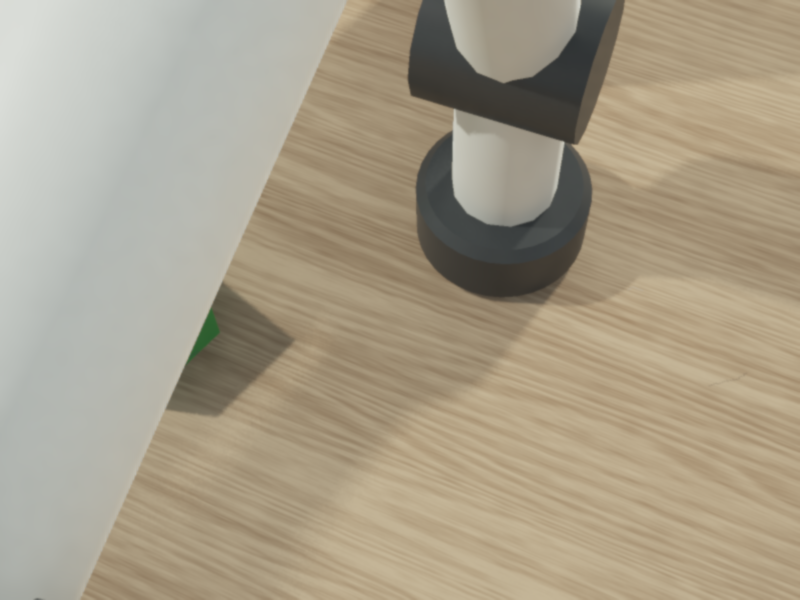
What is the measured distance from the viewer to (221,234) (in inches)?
5.66

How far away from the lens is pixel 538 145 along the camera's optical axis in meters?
0.42

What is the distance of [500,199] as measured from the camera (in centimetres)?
44.9

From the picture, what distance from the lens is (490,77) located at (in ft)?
1.25

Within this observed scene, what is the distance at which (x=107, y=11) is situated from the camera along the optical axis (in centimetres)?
13.3

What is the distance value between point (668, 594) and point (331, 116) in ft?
0.83

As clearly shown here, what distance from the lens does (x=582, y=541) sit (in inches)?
17.29

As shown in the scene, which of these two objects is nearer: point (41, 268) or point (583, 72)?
point (41, 268)

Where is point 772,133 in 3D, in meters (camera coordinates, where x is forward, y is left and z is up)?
(0.526, -0.166, 0.074)

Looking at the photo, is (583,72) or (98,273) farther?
(583,72)

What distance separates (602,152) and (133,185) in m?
0.41

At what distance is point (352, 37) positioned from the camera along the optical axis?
55.8 cm

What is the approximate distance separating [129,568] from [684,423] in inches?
8.60

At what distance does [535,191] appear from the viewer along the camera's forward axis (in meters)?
0.45

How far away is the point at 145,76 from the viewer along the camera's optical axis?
133mm

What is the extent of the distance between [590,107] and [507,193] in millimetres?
52

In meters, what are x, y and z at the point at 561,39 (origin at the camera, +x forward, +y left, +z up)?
(0.364, -0.050, 0.080)

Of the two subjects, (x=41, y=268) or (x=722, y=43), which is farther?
(x=722, y=43)

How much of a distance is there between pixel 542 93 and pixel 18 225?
0.894ft

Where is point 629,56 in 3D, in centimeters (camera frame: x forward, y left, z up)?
(54.9, -10.6, 11.3)

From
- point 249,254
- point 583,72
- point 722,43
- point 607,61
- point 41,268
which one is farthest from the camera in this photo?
point 722,43

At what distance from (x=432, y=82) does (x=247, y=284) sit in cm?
14.3

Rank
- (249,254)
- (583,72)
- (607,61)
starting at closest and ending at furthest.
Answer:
(583,72) < (607,61) < (249,254)
